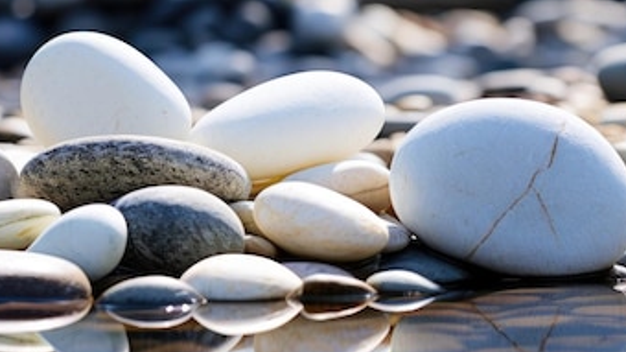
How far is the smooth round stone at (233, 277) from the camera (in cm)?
334.0
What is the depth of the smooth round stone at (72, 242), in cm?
336.3
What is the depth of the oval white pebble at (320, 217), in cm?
354.9
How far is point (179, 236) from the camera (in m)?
3.490
